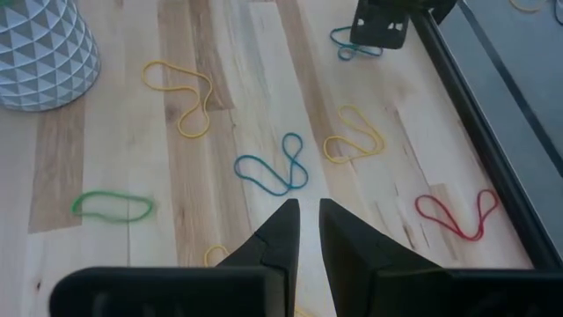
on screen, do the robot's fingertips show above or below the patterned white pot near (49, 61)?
The robot's fingertips appear below the patterned white pot near (49, 61) in the picture.
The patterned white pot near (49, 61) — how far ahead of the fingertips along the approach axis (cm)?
That'd be 19.5 centimeters.
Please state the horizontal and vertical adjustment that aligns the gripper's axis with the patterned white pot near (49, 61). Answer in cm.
Move the gripper 23.7 centimeters left and 4.9 centimeters up.
